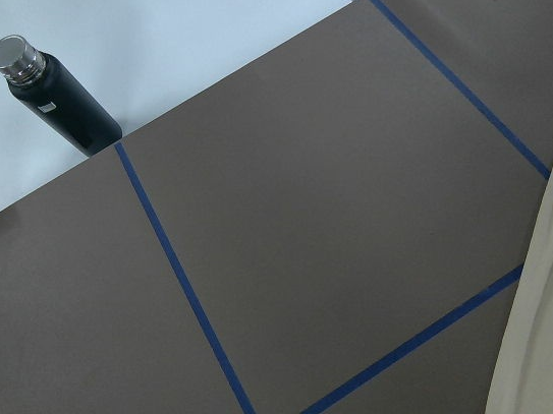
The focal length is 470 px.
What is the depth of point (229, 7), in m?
0.834
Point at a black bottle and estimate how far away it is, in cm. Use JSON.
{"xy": [38, 78], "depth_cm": 58.0}
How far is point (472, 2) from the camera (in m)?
0.628
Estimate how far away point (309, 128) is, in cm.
59.2
